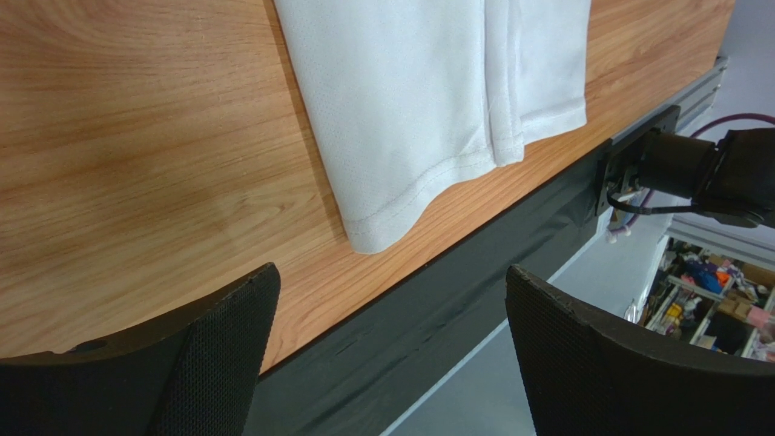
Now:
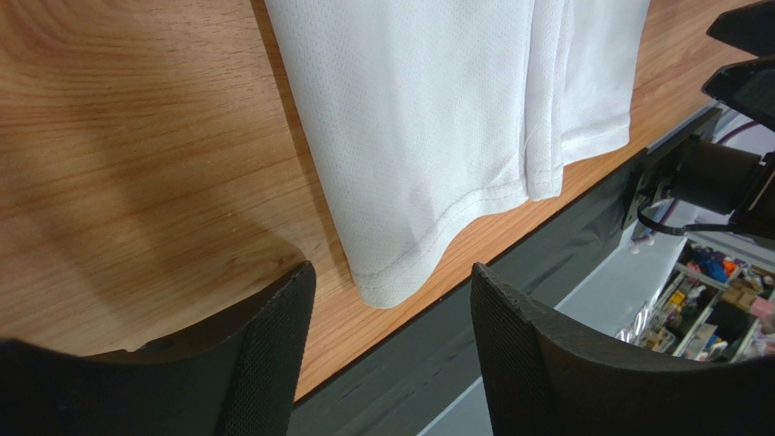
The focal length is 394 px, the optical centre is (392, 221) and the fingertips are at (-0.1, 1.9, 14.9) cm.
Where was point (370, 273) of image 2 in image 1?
[358, 219]
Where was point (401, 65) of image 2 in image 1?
[377, 40]
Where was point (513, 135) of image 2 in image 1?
[477, 108]
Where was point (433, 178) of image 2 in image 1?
[410, 142]
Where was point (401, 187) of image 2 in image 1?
[382, 145]
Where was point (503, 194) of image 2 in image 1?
[473, 161]
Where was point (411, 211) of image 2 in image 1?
[392, 168]
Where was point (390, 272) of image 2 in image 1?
[376, 218]
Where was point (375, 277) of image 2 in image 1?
[363, 222]
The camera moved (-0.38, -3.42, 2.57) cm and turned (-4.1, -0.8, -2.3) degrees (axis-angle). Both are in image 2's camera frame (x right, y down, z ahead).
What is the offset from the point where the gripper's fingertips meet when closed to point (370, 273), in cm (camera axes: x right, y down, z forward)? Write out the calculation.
Match in image 1: (358, 219)
Lens distortion: small
Corrected for the turn = (358, 219) rotated by (4.1, 0.8, 2.3) degrees = (364, 190)
Disparity in y = 190 - 273 = -83 px
Pixels from centre = 190 - 221 = -31 px
Depth = (focal length × move down - pixels from centre × move ahead) / disparity = (394 × (-3.42) - (-31) × 2.57) / (-83) = (-1347.48 - (-79.67)) / (-83) = -1267.81 / (-83) = 15.3 cm
Right of the camera = (x - centre x) × depth / focal length = (370 - 392) × 15.3 / 394 = -0.9 cm
Down from the camera = (y - centre y) × depth / focal length = (273 - 221) × 15.3 / 394 = 2.0 cm
Offset = (right, down, depth) - fingertips = (-0.9, 2.0, 15.3) - (-0.1, 1.9, 14.9) = (-0.8, 0.1, 0.4) cm
Between the fingers? yes
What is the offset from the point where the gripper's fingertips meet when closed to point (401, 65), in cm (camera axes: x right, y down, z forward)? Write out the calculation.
Match in image 1: (377, 40)
Lens distortion: small
Corrected for the turn = (377, 40) rotated by (4.1, 0.8, 2.3) degrees = (390, 4)
Disparity in y = 4 - 65 = -61 px
Pixels from centre = 4 - 221 = -217 px
Depth = (focal length × move down - pixels from centre × move ahead) / disparity = (394 × (-3.42) - (-217) × 2.57) / (-61) = (-1347.48 - (-557.69)) / (-61) = -789.79 / (-61) = 12.9 cm
Right of the camera = (x - centre x) × depth / focal length = (401 - 392) × 12.9 / 394 = 0.3 cm
Down from the camera = (y - centre y) × depth / focal length = (65 - 221) × 12.9 / 394 = -5.1 cm
Offset = (right, down, depth) - fingertips = (0.3, -5.1, 12.9) - (-0.1, 1.9, 14.9) = (0.4, -7.0, -2.0) cm
Between the fingers? no
